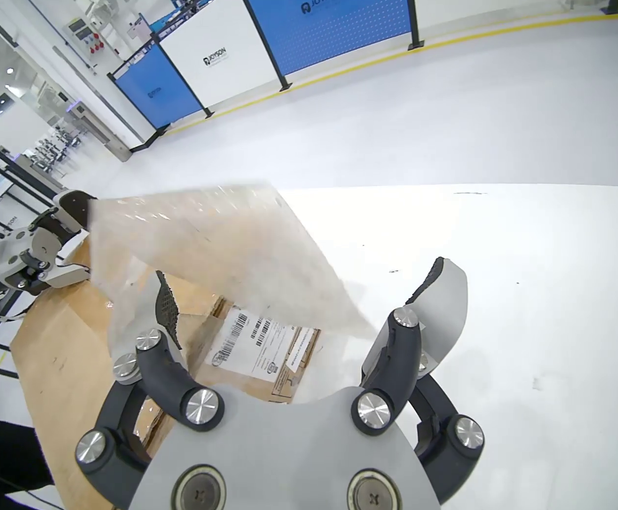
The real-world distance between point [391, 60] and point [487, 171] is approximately 1.75 m.
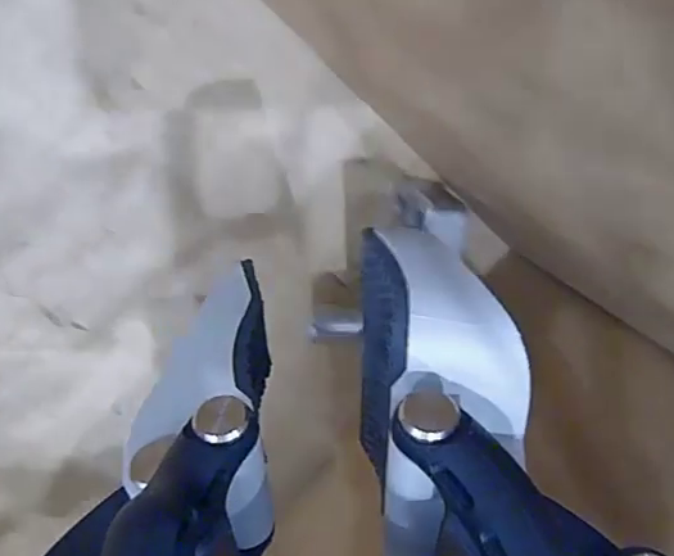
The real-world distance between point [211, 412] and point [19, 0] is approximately 0.10 m.
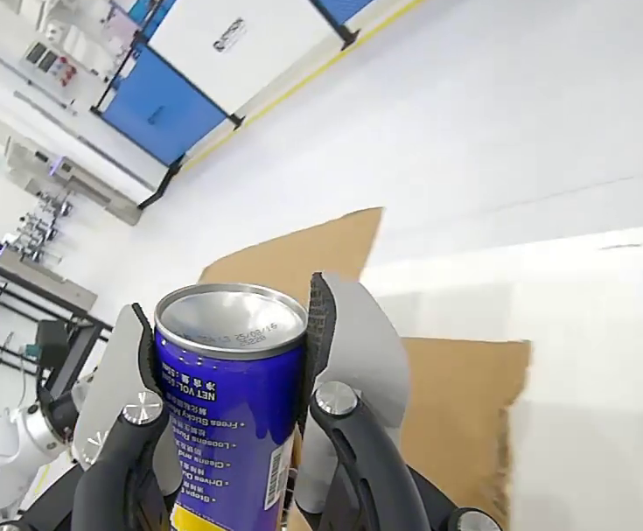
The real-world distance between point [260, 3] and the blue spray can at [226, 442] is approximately 3.61 m.
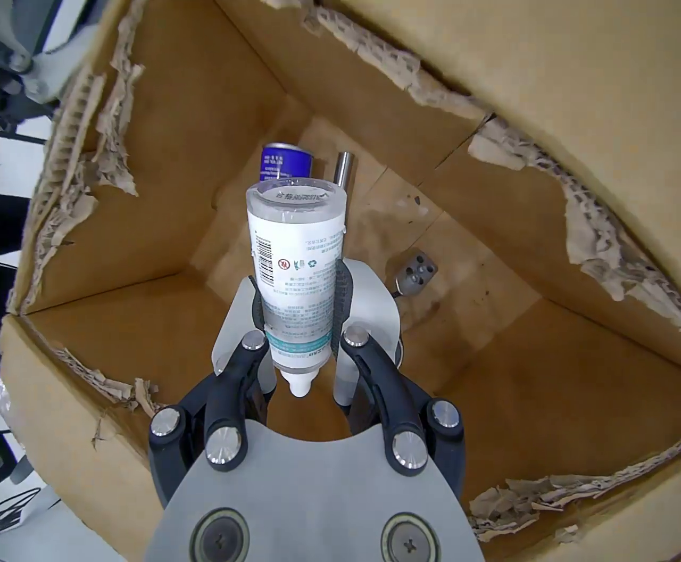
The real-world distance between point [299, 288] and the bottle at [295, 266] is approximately 0.01 m.
